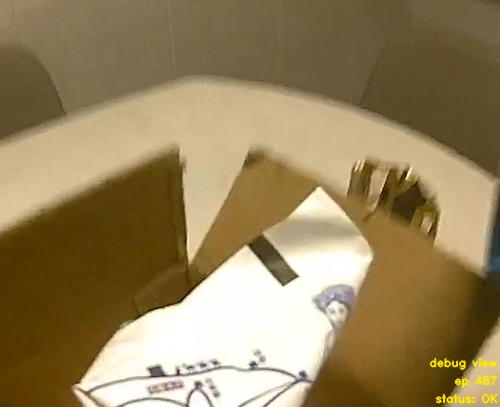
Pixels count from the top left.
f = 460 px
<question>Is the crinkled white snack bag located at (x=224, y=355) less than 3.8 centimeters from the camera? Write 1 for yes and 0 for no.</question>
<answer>0</answer>
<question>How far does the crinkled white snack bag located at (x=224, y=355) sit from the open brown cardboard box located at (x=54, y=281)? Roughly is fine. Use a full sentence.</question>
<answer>The 3D distance between the open brown cardboard box located at (x=54, y=281) and the crinkled white snack bag located at (x=224, y=355) comes to 13 centimeters.</answer>
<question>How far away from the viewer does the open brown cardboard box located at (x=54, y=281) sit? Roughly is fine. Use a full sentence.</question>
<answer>The scene depth at the open brown cardboard box located at (x=54, y=281) is 19 centimeters.</answer>
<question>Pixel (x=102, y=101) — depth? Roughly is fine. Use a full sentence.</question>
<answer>Relative to the camera, pixel (x=102, y=101) sits at a depth of 113 centimeters.</answer>
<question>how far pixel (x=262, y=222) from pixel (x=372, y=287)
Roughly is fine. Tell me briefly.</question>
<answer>The distance from pixel (x=262, y=222) to pixel (x=372, y=287) is 7 centimeters.</answer>
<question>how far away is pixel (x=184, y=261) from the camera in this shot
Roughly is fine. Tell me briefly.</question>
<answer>Pixel (x=184, y=261) sits 25 centimeters from the camera.</answer>
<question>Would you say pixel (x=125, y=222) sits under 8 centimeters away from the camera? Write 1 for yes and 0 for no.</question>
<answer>0</answer>
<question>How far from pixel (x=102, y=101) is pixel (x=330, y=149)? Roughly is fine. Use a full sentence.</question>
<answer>A straight line from pixel (x=330, y=149) to pixel (x=102, y=101) would be 75 centimeters long.</answer>
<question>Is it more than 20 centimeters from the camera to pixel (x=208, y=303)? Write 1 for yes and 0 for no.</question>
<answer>0</answer>
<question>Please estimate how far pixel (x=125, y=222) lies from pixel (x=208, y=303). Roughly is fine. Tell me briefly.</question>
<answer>The distance of pixel (x=125, y=222) from pixel (x=208, y=303) is about 12 centimeters.</answer>
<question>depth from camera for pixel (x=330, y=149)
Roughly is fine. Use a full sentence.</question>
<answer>Relative to the camera, pixel (x=330, y=149) sits at a depth of 60 centimeters.</answer>
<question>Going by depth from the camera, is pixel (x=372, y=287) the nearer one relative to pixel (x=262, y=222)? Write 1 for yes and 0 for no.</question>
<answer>1</answer>
